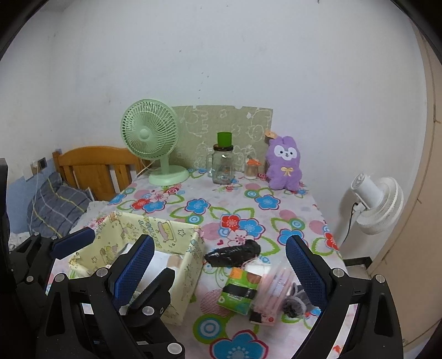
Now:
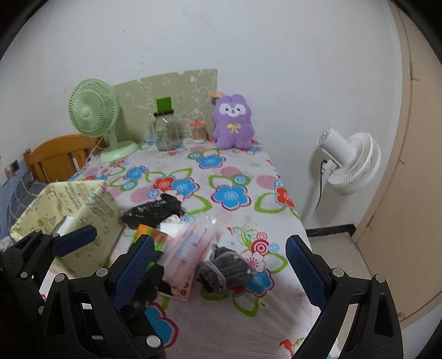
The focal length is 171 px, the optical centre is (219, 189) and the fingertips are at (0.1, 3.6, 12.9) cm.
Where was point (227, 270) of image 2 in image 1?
[306, 302]
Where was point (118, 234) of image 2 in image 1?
[200, 271]
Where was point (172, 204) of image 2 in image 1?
[256, 249]
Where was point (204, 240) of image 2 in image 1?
[289, 281]
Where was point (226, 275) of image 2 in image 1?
[306, 305]
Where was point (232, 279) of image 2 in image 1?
[309, 307]
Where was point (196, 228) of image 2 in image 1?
[285, 272]
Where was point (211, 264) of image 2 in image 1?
[297, 298]
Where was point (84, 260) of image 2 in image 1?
[184, 302]
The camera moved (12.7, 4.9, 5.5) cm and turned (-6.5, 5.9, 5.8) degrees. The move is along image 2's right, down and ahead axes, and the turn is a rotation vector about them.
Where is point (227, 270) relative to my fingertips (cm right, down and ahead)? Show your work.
Same point in image 1: (306, 302)
Lens distortion: too large to triangulate
Depth by eye: about 18.2 cm
Right of the camera: about 0.9 cm
Down from the camera: about 9.5 cm
From the fingertips = (right, down, depth) - fingertips = (0.9, 9.5, 18.2) - (0.1, 3.6, 12.9) = (0.8, 5.9, 5.3) cm
Would the fingertips close on that exact spot? no
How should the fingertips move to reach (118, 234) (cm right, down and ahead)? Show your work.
Same point in image 1: (200, 271)
Lens distortion: too large to triangulate
Depth by eye: about 25.6 cm
Right of the camera: about -18.0 cm
Down from the camera: about 8.1 cm
From the fingertips = (right, down, depth) - fingertips = (-18.0, 8.1, 25.6) - (0.1, 3.6, 12.9) = (-18.1, 4.5, 12.7) cm
Would the fingertips close on that exact spot? no
